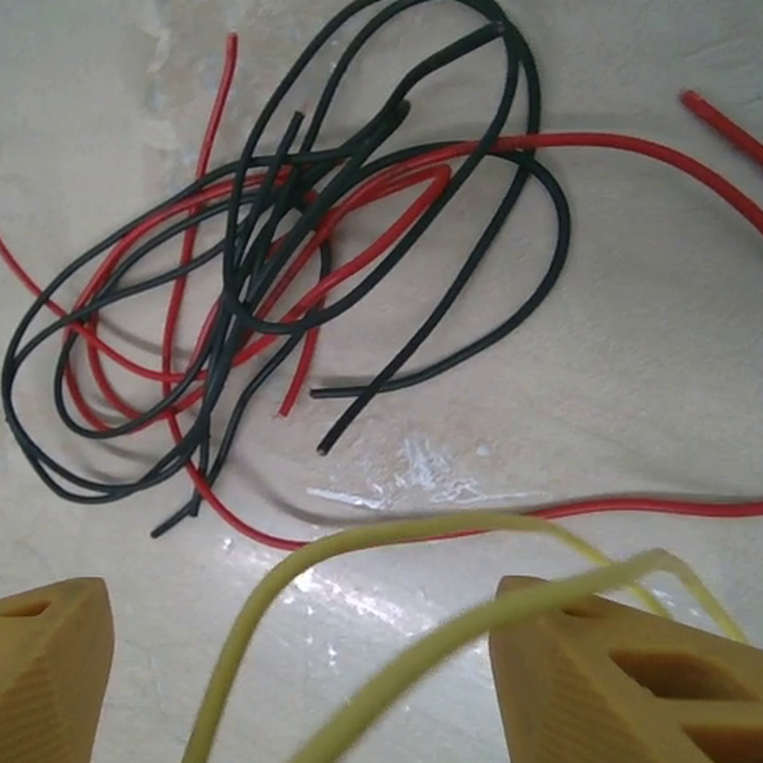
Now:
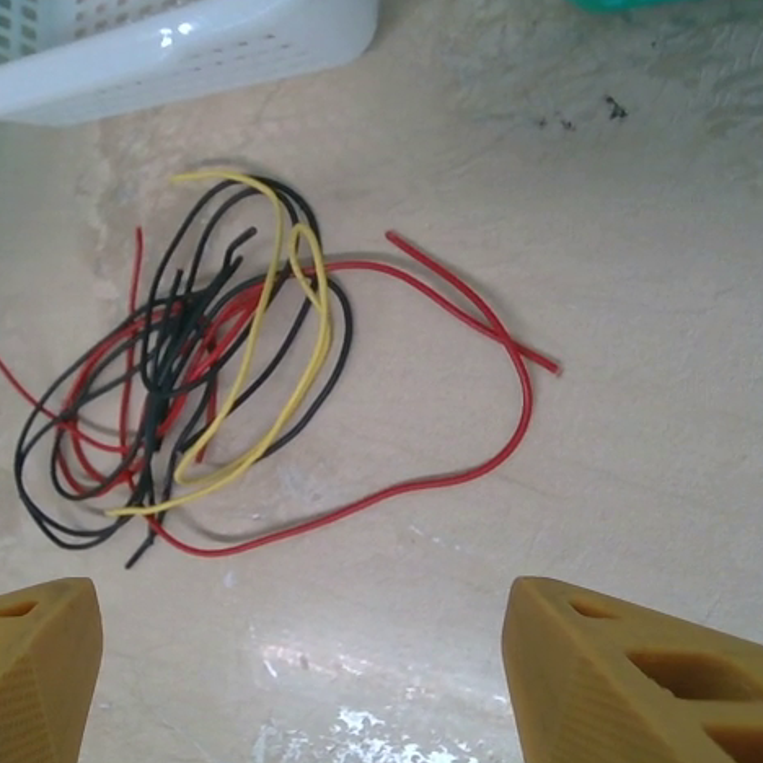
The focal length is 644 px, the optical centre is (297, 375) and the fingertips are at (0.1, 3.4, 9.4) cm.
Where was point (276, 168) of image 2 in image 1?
out of view
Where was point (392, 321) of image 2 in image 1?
[650, 248]
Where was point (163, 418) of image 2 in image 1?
[238, 343]
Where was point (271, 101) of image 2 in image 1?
out of view
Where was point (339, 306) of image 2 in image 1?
[554, 207]
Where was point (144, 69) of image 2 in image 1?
out of view
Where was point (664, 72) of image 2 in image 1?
out of view
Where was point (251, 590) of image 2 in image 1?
[336, 602]
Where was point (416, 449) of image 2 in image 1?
[653, 454]
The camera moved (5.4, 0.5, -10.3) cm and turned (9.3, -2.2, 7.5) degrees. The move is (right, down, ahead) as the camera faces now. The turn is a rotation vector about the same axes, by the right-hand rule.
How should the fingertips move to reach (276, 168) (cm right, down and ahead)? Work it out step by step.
Same point in image 1: out of view, so can't triangulate
Estimated depth ~ 29.7 cm
Right of the camera = (x - centre x) * depth / focal length = (276 - 297) * 29.7 / 644 = -1.0 cm
Down from the camera = (y - centre y) * depth / focal length = (168 - 375) * 29.7 / 644 = -9.5 cm
From the fingertips = (right, down, depth) - fingertips = (-1.0, -9.5, 29.7) - (0.1, 3.4, 9.4) = (-1.1, -12.9, 20.3) cm
Between the fingers? no
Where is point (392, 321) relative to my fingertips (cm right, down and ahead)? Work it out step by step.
Same point in image 1: (650, 248)
Lens distortion: small
With the camera's turn undone = (650, 248) rotated by (-9.3, 2.2, -7.5) degrees = (661, 306)
Shift in x = 661 - 392 = 269 px
Pixels from centre = 661 - 297 = 364 px
Depth = (focal length * move right - pixels from centre * move ahead) / shift = (644 * 5.4 - 364 * (-10.3)) / 269 = (3477.6 - (-3749.2)) / 269 = 7226.8 / 269 = 26.9 cm
Right of the camera = (x - centre x) * depth / focal length = (392 - 297) * 26.9 / 644 = 4.0 cm
Down from the camera = (y - centre y) * depth / focal length = (321 - 375) * 26.9 / 644 = -2.3 cm
From the fingertips = (right, down, depth) - fingertips = (4.0, -2.3, 26.9) - (0.1, 3.4, 9.4) = (3.9, -5.7, 17.5) cm
Between the fingers? no
